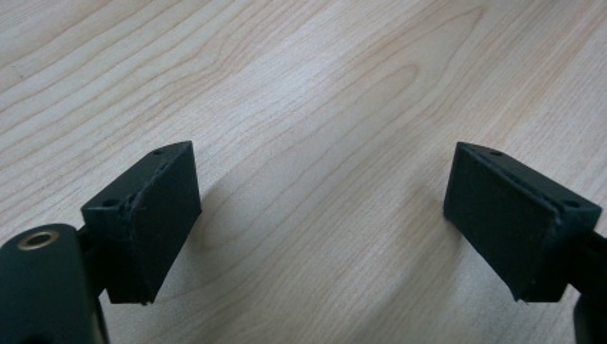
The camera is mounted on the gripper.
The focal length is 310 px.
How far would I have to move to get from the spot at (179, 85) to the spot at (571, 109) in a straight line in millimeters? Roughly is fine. 155 millimeters
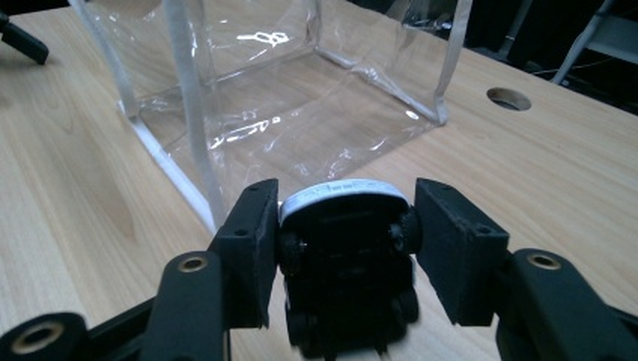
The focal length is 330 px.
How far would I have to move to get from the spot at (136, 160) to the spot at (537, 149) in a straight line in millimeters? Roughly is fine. 363 millimeters
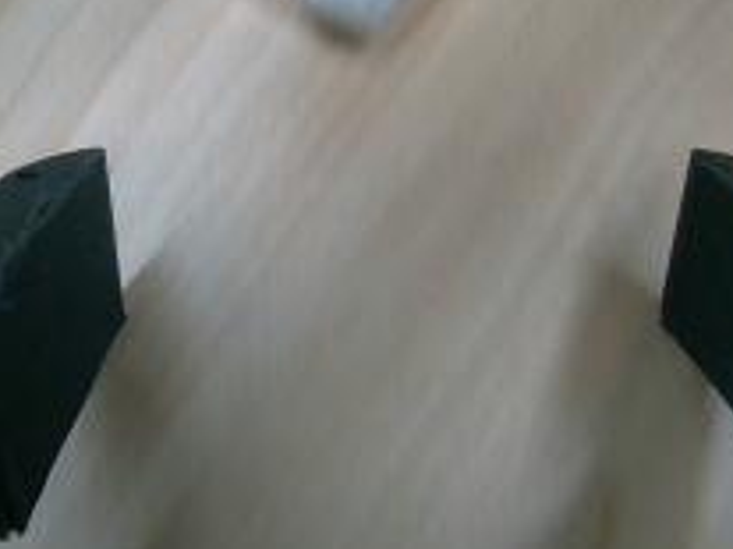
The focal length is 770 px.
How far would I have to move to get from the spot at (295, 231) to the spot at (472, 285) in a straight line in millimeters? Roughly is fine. 25 millimeters
